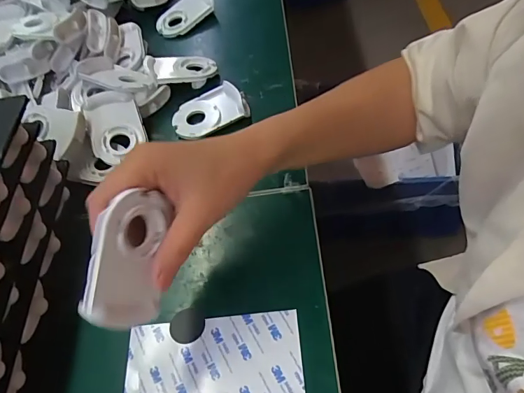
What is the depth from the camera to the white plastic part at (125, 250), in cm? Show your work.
Edge pixels: (137, 188), (115, 330)
True span parallel to the image plane ≈ 8.8 cm
Span in the image = √((137 − 115)² + (330 − 188)²) = 144 px
Focal length ≈ 410 px
Depth = focal length × true span ÷ span in the image = 410 × 8.8 ÷ 144 = 25.1 cm
